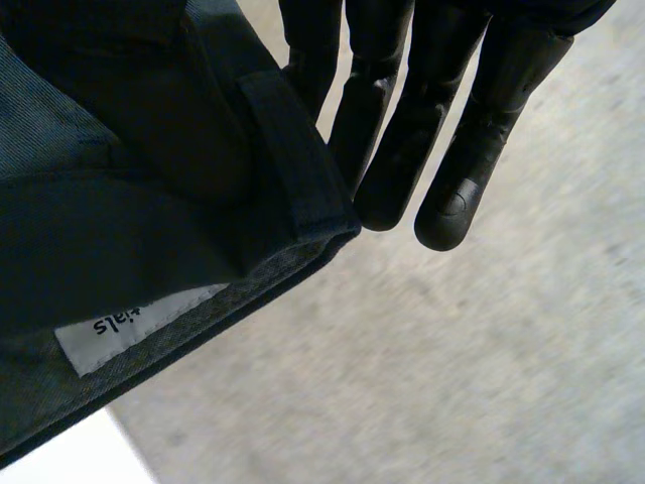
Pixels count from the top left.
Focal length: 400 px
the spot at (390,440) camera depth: 0.645 m
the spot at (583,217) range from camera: 0.651 m
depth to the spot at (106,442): 0.657 m
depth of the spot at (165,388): 0.712 m
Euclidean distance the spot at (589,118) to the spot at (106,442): 0.977 m
